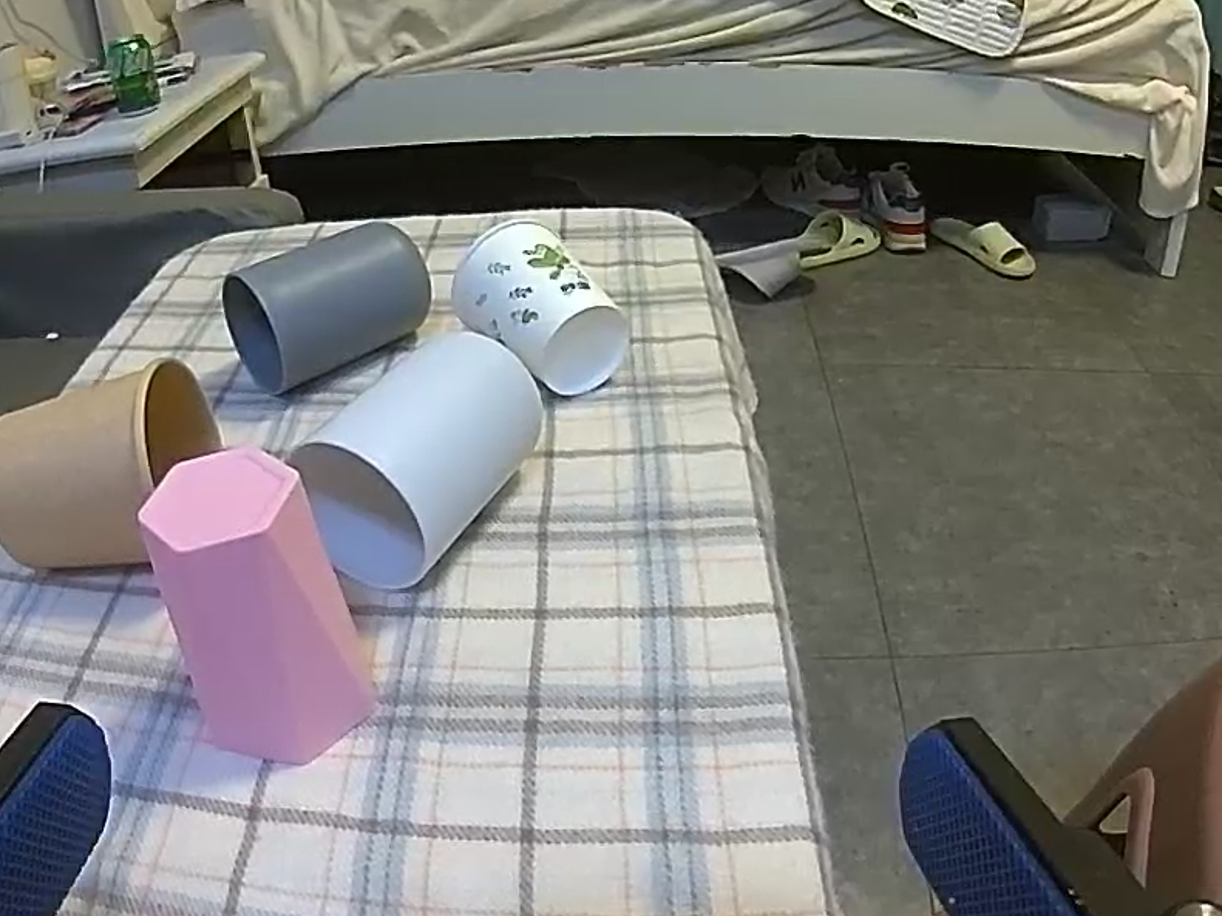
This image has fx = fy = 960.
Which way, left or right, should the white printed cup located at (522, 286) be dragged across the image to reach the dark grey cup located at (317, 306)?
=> Left.
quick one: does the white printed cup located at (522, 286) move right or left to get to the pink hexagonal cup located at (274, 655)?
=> Left.
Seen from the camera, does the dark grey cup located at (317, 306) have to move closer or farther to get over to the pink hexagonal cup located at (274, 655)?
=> Closer.
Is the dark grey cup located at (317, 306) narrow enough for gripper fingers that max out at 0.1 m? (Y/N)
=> Y.
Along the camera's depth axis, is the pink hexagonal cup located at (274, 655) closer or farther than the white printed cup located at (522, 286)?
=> Closer.
